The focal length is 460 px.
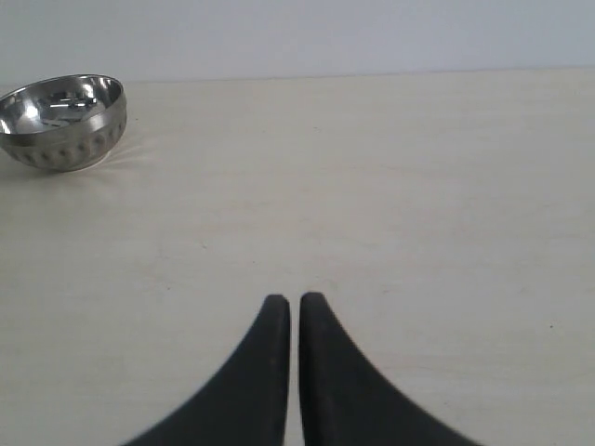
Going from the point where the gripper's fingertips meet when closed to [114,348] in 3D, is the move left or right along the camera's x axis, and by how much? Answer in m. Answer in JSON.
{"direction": "left", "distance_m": 0.120}

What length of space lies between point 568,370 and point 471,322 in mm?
59

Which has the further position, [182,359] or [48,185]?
[48,185]

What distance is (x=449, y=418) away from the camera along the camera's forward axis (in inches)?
10.21

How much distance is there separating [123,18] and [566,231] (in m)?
0.579

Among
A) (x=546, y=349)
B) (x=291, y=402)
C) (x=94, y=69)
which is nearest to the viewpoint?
(x=291, y=402)

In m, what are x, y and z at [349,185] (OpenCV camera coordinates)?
(0.051, -0.019, 0.440)

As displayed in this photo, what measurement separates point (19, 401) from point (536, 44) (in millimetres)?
673

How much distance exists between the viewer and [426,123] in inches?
20.79

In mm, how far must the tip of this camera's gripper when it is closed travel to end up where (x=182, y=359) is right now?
205

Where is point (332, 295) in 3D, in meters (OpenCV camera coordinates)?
(0.026, 0.066, 0.333)

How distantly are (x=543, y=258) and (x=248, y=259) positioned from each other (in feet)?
0.743

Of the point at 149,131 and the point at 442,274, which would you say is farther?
the point at 149,131

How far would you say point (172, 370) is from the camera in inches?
11.53

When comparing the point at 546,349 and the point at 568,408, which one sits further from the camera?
the point at 546,349

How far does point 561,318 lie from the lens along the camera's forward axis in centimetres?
30.8

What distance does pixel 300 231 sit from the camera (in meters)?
0.390

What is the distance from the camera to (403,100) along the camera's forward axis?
576 mm

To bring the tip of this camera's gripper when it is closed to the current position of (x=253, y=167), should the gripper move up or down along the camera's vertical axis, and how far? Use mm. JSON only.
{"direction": "up", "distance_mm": 70}

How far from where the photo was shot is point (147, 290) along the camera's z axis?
0.348 meters

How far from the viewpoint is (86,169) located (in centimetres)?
48.8

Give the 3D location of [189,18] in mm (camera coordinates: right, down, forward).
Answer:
(-142, -248, 613)

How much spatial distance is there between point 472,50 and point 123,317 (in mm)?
544

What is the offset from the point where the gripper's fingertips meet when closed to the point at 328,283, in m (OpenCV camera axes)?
(0.025, 0.027, 0.221)

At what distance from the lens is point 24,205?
443 mm

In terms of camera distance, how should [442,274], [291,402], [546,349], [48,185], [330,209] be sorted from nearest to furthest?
[291,402] → [546,349] → [442,274] → [330,209] → [48,185]

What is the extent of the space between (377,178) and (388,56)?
0.854 feet
